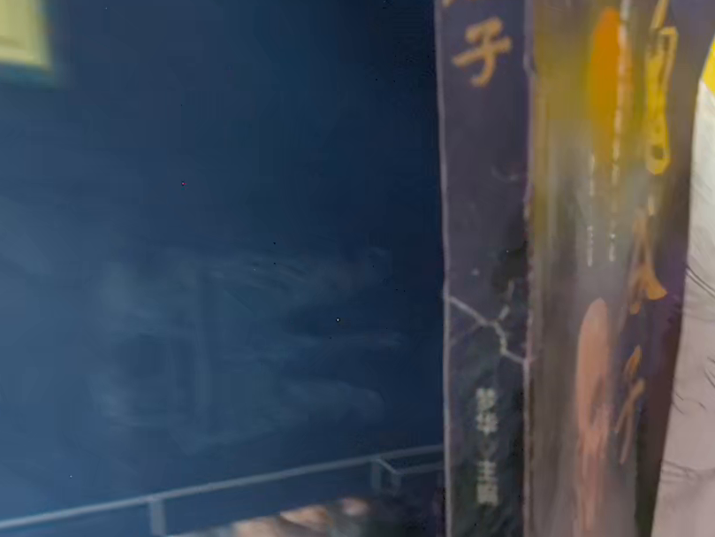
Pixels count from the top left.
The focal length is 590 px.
Question: Guess how far the point at (80,455) is from the lens. Report lengths in cm.
Answer: 13.6

Question: Is the distance from the camera to the point at (51,94) smaller than the distance from the camera to the point at (399,520)? (yes/no)
Answer: yes

Question: please estimate depth for the point at (502,242)
Report lengths in cm.
Answer: 7.4

Question: how far away is the point at (399,520) from the point at (80,455)
Report lengths in cm.
Answer: 8.1

Question: Depth reading at the point at (300,120)? Report lengths in cm.
Answer: 14.7

